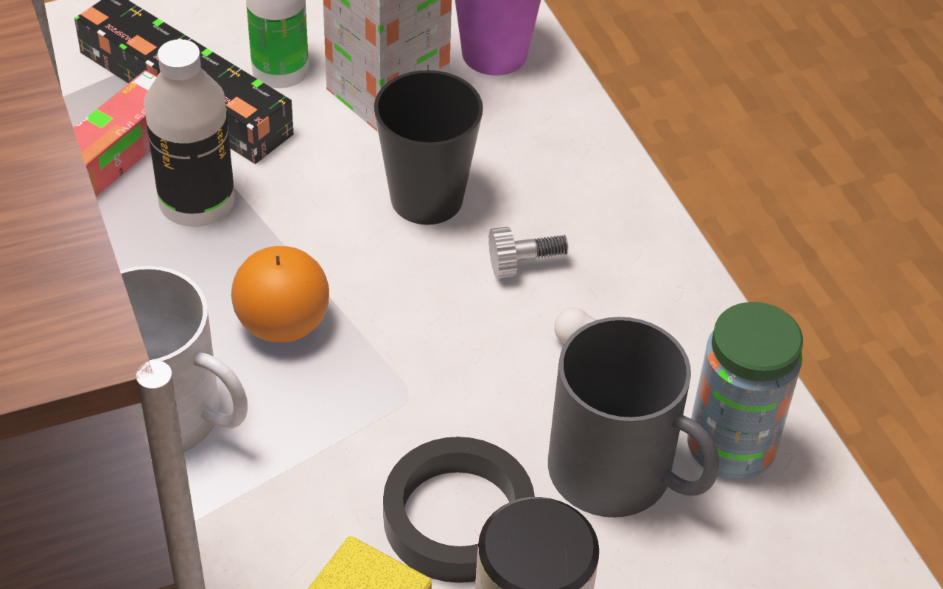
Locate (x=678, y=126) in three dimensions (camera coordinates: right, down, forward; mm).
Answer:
(311, -253, 2635)

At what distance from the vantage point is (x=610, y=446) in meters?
1.15

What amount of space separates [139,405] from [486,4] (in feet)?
1.51

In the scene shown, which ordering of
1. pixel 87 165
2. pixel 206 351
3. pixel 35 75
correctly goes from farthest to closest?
pixel 87 165 > pixel 206 351 > pixel 35 75

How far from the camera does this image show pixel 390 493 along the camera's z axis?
3.906ft

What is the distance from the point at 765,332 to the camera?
1.16 metres

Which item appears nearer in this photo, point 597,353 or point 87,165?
point 597,353

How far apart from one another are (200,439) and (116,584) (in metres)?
0.44

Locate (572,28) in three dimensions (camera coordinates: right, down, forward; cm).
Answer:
(15.9, -42.0, 277.2)

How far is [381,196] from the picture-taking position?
140.5 centimetres

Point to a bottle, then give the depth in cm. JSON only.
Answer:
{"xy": [188, 138], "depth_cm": 130.4}

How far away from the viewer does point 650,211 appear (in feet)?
4.60

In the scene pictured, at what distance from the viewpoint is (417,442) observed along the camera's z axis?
4.096 feet

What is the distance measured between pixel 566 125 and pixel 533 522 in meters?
0.48

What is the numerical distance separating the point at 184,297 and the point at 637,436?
32.9 cm

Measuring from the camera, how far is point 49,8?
1.54 metres

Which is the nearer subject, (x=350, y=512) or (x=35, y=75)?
(x=35, y=75)

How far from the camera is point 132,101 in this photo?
4.618 feet
